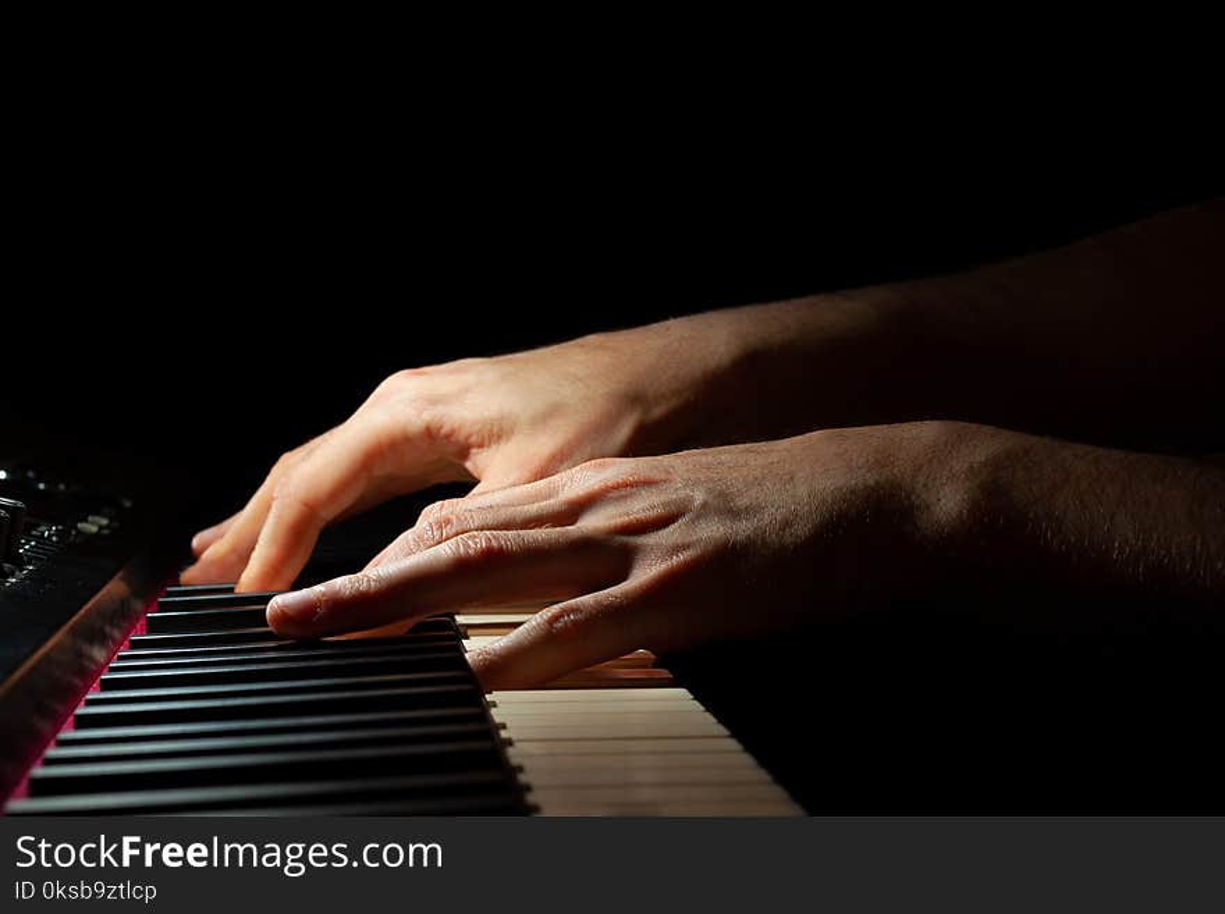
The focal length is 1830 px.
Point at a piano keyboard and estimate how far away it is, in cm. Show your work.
Position in the image: (379, 726)
Edge pixels: (73, 715), (785, 793)
Apparent size = √((785 - 73)² + (793 - 715)²) = 716 px
Actual size ≈ 15.1 cm
Depth = focal length · actual size / apparent size = 1830 · 15.1 / 716 = 38.6 cm
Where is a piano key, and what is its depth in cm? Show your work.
Position in the image: (266, 767)
Edge pixels: (32, 783), (500, 754)
Apparent size = √((500 - 32)² + (783 - 754)²) = 469 px
Actual size ≈ 9.3 cm
Depth = focal length · actual size / apparent size = 1830 · 9.3 / 469 = 36.3 cm
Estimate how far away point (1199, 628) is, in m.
0.474
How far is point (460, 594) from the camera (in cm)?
43.7
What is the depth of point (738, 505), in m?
0.463
